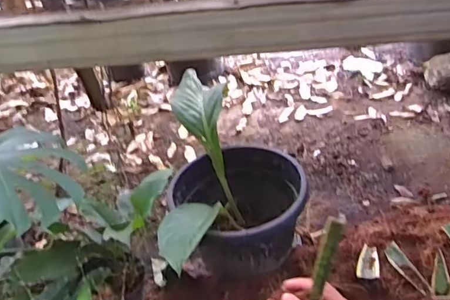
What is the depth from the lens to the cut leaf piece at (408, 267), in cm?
111.3
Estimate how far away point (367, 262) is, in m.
1.123
